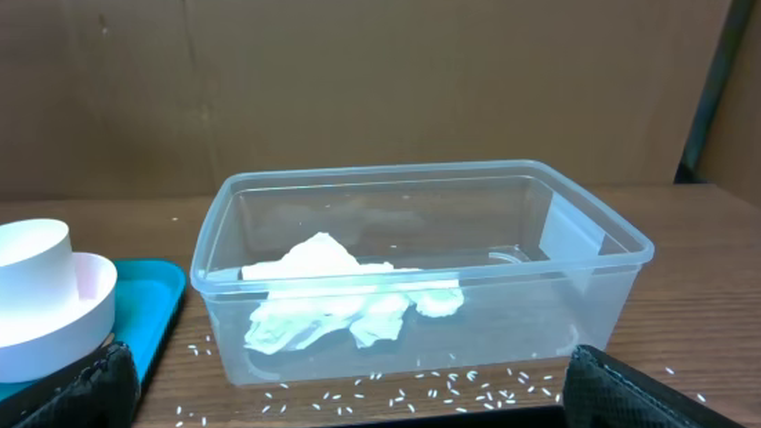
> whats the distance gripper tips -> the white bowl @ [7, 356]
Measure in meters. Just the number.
0.309
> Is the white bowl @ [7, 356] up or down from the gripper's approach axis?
down
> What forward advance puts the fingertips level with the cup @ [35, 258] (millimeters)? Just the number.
198
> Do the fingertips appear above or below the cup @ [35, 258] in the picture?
below
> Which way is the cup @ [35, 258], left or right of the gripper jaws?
left
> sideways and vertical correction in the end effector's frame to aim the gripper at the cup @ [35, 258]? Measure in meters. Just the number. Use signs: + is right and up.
(-0.224, -0.096)
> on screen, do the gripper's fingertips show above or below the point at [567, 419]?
above
